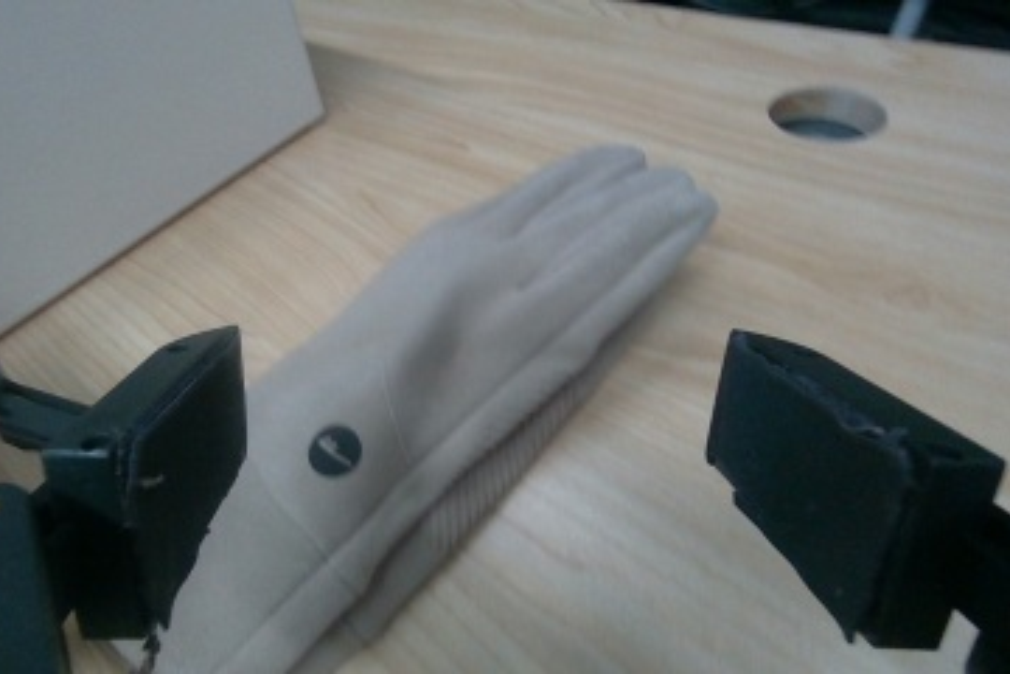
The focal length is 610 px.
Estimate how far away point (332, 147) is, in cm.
34.7
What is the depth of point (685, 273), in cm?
24.2
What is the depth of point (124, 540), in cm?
6.7
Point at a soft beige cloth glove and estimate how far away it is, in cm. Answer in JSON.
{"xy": [469, 335], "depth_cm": 19.8}
